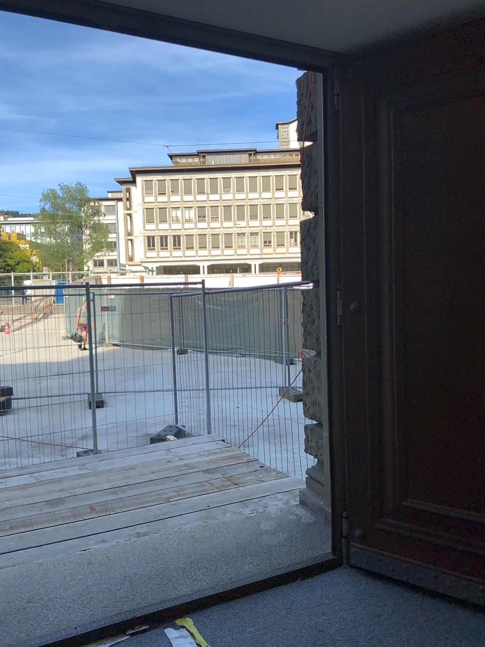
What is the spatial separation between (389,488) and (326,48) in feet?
7.96

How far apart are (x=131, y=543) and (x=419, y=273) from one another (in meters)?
2.41

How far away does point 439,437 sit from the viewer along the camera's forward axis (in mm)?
2736

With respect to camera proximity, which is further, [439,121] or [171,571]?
[171,571]

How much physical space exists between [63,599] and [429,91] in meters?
3.17

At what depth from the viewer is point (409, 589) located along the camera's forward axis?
2.86 m

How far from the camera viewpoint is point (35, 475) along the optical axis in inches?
190

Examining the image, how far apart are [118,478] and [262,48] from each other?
11.7 ft

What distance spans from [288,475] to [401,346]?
2238 mm

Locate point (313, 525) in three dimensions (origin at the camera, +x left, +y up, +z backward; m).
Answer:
(-0.48, -1.40, -3.61)

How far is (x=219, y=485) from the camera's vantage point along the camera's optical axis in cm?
446

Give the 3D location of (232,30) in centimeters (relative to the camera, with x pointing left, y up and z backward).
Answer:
(4, 140, -265)

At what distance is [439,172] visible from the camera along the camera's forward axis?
266 cm

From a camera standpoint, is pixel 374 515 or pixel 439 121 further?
pixel 374 515

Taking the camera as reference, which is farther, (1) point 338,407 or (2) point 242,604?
(1) point 338,407

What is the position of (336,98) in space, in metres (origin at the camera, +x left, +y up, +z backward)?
(-0.53, 1.22, -3.02)

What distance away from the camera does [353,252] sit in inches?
117

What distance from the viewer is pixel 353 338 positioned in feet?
9.90

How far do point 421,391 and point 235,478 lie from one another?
2.31m

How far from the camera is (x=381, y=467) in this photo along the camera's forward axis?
116 inches

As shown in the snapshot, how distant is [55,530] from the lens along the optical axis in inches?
144
